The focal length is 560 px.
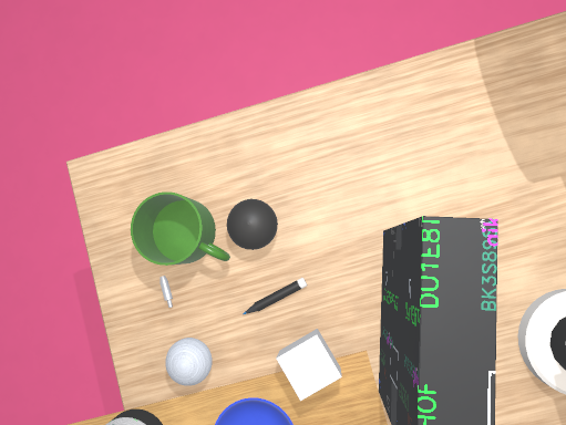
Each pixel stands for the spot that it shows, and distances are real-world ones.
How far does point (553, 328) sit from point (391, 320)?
218 mm

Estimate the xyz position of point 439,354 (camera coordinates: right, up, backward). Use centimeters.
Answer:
(12.0, -11.0, -44.4)

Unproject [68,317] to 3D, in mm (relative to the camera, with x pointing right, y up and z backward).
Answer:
(-614, -299, -1586)

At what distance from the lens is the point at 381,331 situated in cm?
73.1

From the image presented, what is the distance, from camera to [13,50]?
1.656 m

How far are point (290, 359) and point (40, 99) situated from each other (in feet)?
4.271

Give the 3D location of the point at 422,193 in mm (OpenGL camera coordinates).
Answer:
(184, 26, -756)

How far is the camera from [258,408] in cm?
74.4

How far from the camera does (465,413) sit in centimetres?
44.0

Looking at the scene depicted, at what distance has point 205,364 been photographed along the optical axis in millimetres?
714

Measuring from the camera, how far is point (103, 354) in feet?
5.154

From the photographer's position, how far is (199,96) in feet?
5.259

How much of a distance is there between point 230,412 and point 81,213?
0.344 meters

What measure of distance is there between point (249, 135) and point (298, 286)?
0.217 meters

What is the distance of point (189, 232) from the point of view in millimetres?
771

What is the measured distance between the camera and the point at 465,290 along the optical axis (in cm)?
44.6
